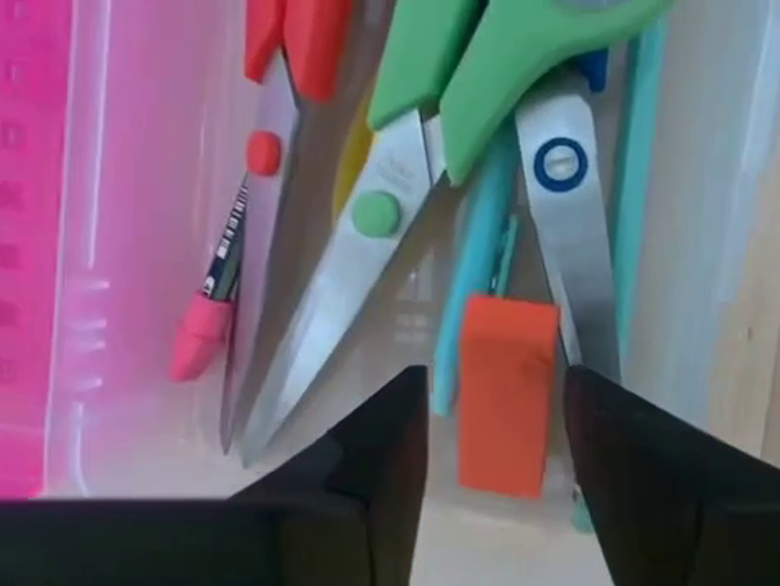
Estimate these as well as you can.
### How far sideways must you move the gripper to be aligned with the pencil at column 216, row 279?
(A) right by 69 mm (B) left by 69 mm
(B)

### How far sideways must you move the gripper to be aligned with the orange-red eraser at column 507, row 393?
right by 2 mm

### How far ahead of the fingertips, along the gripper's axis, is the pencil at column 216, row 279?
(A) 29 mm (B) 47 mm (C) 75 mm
(A)

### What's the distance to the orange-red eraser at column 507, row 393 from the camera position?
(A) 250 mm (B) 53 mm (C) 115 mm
(C)

